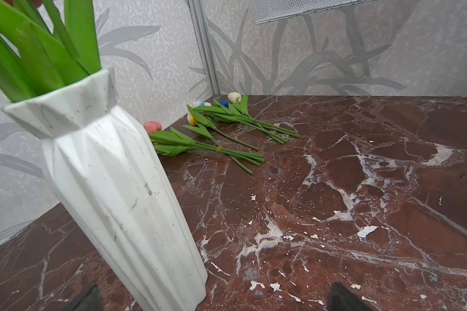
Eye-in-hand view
### The white faceted vase: how far in front of the fingers, along the direction the hand points?
0.078 m

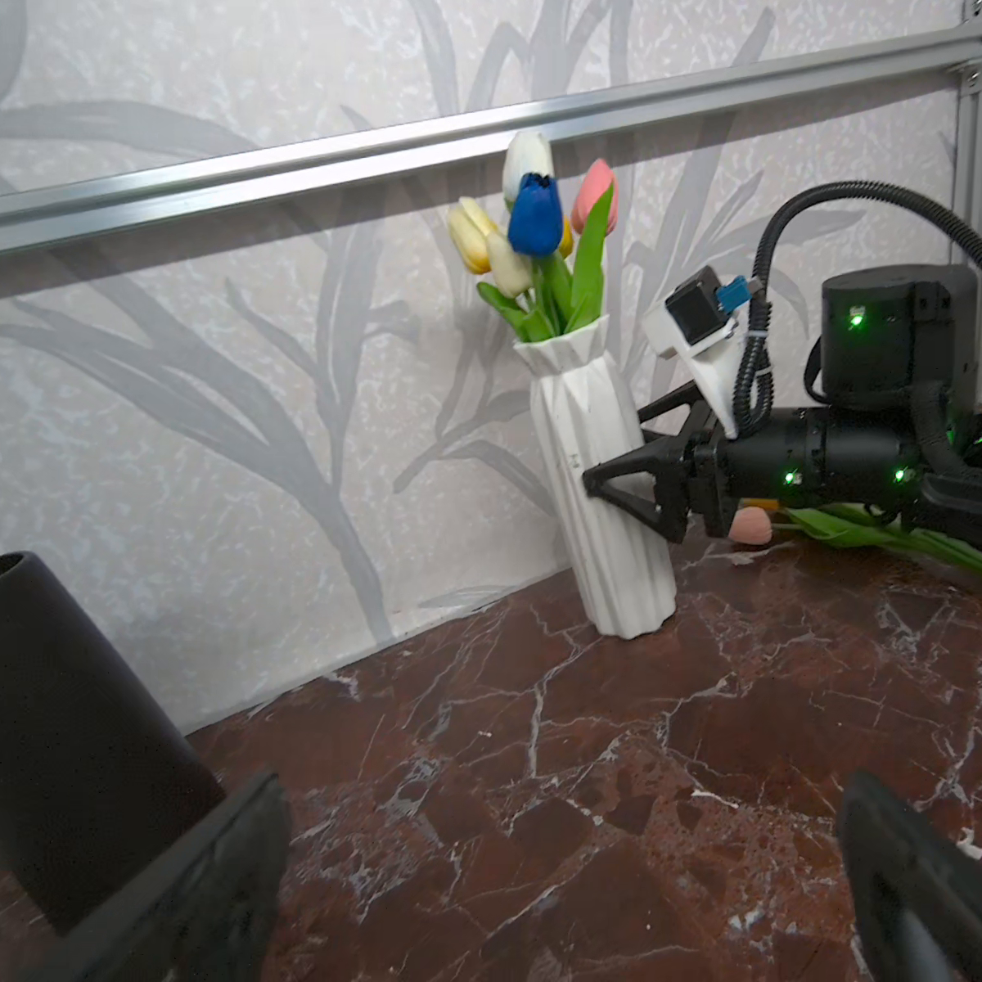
### The white ribbed ceramic vase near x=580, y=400: how far in front of the fingers, along the direction the hand points?
0.331 m

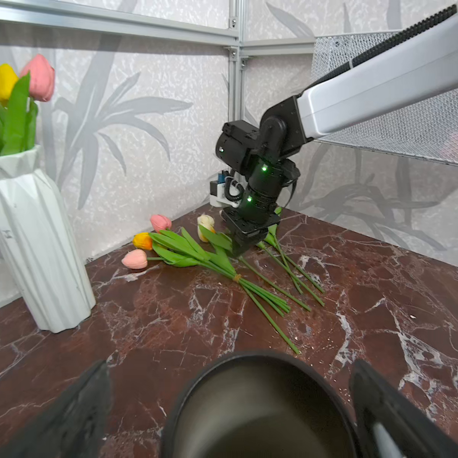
### The white ribbed ceramic vase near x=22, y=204: how far in front of the fingers, along the direction the hand points?
0.215 m

